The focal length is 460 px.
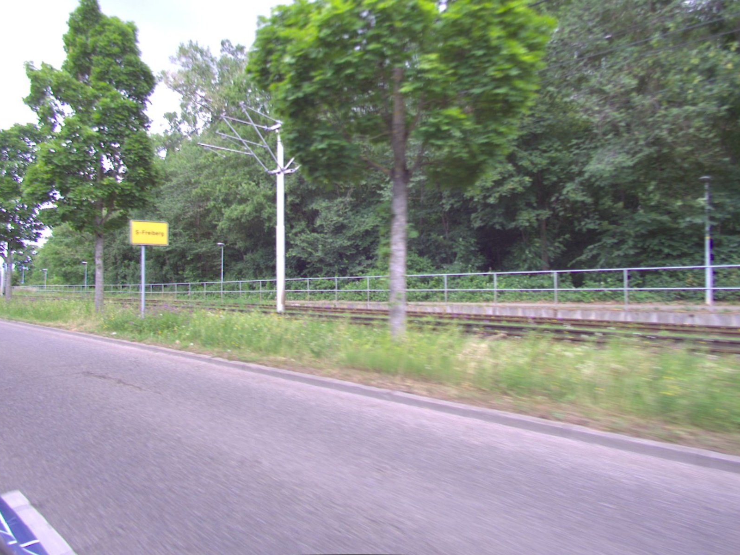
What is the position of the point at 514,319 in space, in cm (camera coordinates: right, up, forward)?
(491, -140, 1593)

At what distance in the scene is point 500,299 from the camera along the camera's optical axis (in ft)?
65.4

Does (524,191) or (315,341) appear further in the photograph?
(524,191)

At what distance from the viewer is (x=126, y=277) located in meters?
48.7

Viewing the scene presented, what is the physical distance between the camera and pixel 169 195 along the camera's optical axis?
129 ft

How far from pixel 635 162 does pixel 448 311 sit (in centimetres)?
768

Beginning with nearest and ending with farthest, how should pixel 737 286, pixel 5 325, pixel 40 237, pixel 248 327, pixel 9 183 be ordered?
pixel 248 327 → pixel 737 286 → pixel 5 325 → pixel 9 183 → pixel 40 237

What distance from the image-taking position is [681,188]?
623 inches

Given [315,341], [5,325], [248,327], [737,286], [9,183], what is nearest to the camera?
[315,341]

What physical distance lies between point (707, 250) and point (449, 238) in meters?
10.8

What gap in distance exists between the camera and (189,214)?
36.3m

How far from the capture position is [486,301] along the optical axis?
1969cm

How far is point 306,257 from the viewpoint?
27.6 m

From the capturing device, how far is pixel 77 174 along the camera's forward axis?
1694 centimetres

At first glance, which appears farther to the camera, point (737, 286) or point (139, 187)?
point (139, 187)

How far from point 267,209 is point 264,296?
6.18 metres

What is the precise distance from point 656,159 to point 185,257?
3750cm

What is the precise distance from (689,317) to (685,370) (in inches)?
352

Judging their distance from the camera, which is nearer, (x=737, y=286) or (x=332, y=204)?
(x=737, y=286)

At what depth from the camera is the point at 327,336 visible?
799cm

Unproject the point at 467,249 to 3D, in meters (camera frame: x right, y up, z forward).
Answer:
(4.65, 1.30, 22.20)

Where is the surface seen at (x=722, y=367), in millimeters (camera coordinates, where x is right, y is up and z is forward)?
(3831, -952, 5135)

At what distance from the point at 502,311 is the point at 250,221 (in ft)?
53.5
